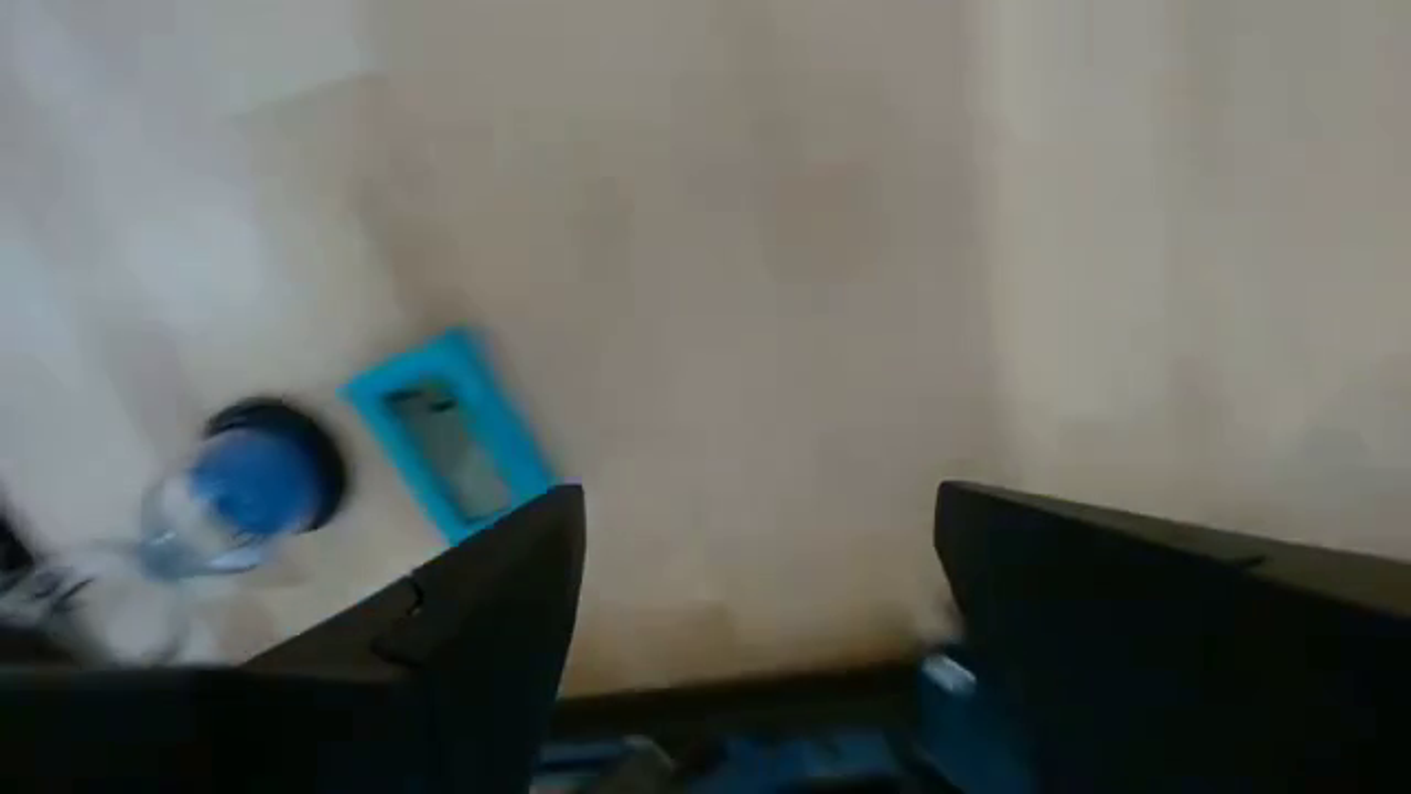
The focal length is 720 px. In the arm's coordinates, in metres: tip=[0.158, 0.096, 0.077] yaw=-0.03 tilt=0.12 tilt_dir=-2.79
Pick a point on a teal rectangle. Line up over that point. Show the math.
Teal rectangle: pixel (446, 433)
Spot straight below the gripper: (784, 335)
Gap right in the image ≈ -0.093 m
Gap up in the image ≈ -0.028 m
Image right, in the arm's axes = (cos(yaw), sin(yaw)) = (cos(-0.03), sin(-0.03)) = (1.000, -0.030)
Image up, in the arm's axes = (-sin(yaw), cos(yaw)) = (0.030, 1.000)
Move = gap right × image right + gap up × image up = -0.093 × (1.000, -0.030) + (-0.028) × (0.030, 1.000) = (-0.094, -0.025) m
Goal = tip + move = (0.158, 0.096) + (-0.094, -0.025) = (0.064, 0.071) m
Length of the move = √((-0.094)² + (-0.025)²) = 0.097 m
Lined up to begin with (within 0.02 m)? 0.097 ≥ 0.02, so no
